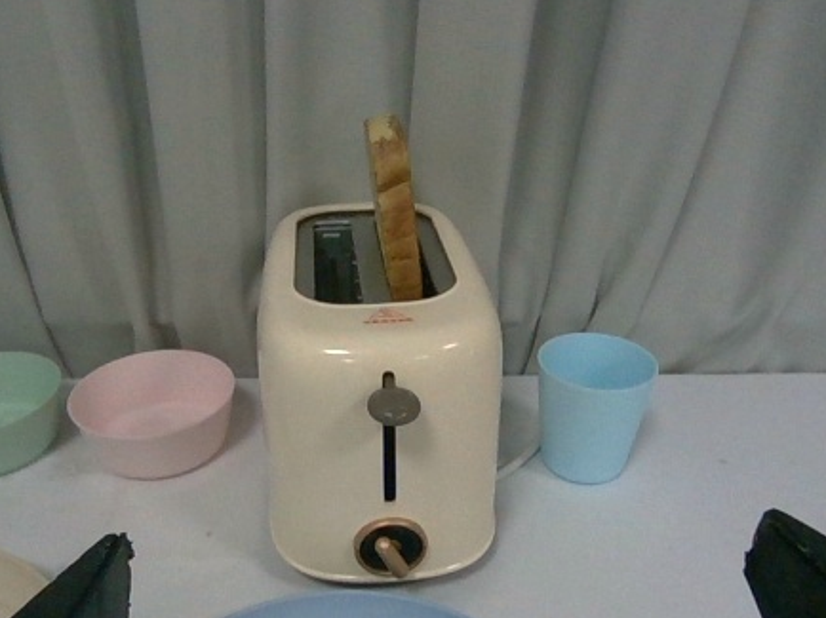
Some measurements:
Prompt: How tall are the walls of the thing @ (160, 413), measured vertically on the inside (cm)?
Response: 4 centimeters

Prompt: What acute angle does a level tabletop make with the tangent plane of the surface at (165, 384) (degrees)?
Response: 67°

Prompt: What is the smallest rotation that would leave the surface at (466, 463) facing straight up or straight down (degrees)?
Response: 88°

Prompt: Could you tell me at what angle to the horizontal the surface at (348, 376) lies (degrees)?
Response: 71°

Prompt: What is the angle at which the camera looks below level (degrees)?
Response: 27°

